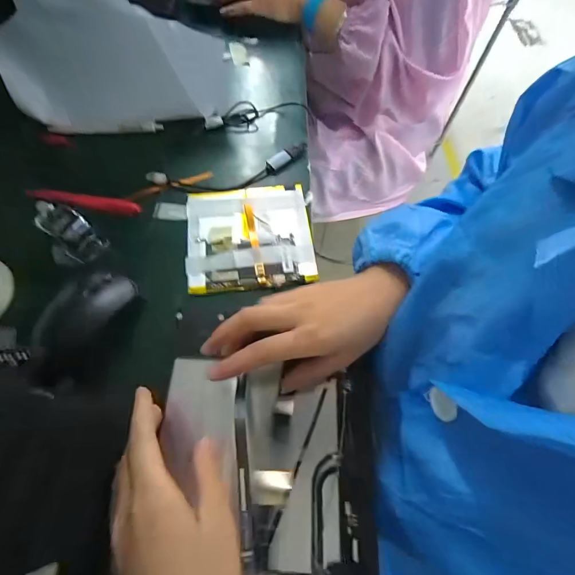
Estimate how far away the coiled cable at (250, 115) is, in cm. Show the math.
Endpoints: (204, 128), (307, 108)
Physical span ≈ 13.8 cm
Span in pixels = √((307 - 204)² + (128 - 108)²) = 105 px
Focal length ≈ 330 px
Distance = focal length × physical span / span in pixels = 330 × 13.8 / 105 = 43.4 cm
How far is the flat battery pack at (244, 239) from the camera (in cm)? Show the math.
Endpoints: (186, 239), (312, 239)
Physical span ≈ 13.2 cm
Span in pixels = 312 - 186 = 126 px
Distance = focal length × physical span / span in pixels = 330 × 13.2 / 126 = 34.6 cm
